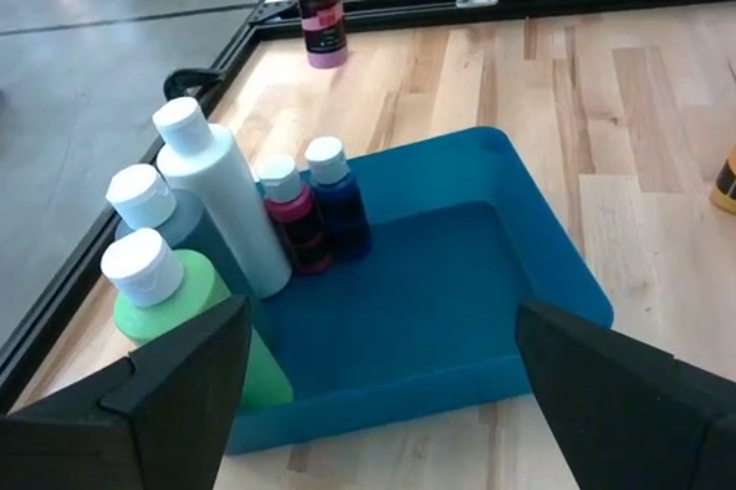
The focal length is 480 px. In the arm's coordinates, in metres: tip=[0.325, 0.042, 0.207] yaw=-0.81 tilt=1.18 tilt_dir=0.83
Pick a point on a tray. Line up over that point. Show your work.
Tray: pixel (457, 283)
Going straight down, the gripper lands: below the image
Offset right in the image ≈ 0.041 m
Offset up in the image ≈ 0.165 m
Image right, in the arm's axes = (cos(yaw), sin(yaw)) = (cos(-0.81), sin(-0.81)) = (0.689, -0.724)
Image up, in the arm's axes = (-sin(yaw), cos(yaw)) = (0.724, 0.689)
Move = offset right × image right + offset up × image up = 0.041 × (0.689, -0.724) + 0.165 × (0.724, 0.689) = (0.148, 0.084) m
Goal = tip + move = (0.325, 0.042) + (0.148, 0.084) = (0.473, 0.126) m
Distance to move = √(0.148² + 0.084²) = 0.170 m
Lined up before moving (within 0.02 m)? 0.170 ≥ 0.02, so no
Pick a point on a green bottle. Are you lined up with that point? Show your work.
Green bottle: pixel (168, 311)
Going straight down, the gripper lands: below the image
Offset right in the image ≈ -0.098 m
Offset up in the image ≈ 0.061 m
Image right, in the arm's axes = (cos(yaw), sin(yaw)) = (cos(-0.81), sin(-0.81)) = (0.689, -0.724)
Image up, in the arm's axes = (-sin(yaw), cos(yaw)) = (0.724, 0.689)
Move = offset right × image right + offset up × image up = -0.098 × (0.689, -0.724) + 0.061 × (0.724, 0.689) = (-0.023, 0.113) m
Goal = tip + move = (0.325, 0.042) + (-0.023, 0.113) = (0.302, 0.155) m
Distance to move = √((-0.023)² + 0.113²) = 0.115 m
Lined up (within 0.02 m)? 0.115 ≥ 0.02, so no
